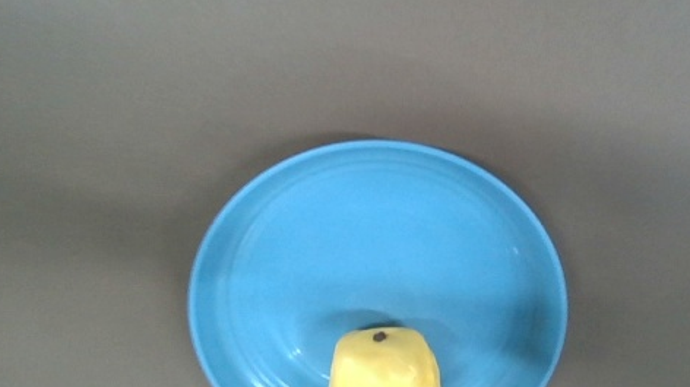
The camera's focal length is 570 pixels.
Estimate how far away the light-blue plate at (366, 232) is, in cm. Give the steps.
Real size ≈ 19.7 cm
Edges: (189, 305), (566, 305)
Apparent size = 566 - 189 = 377 px
Distance = focal length * real size / apparent size = 570 * 19.7 / 377 = 29.8 cm
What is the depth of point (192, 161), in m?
0.294
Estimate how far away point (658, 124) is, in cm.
28.9
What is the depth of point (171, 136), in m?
0.289
